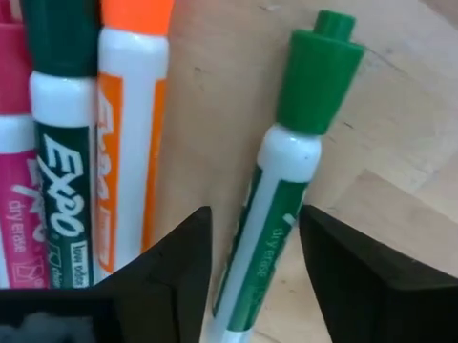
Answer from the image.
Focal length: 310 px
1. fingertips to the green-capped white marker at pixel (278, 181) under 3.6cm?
yes
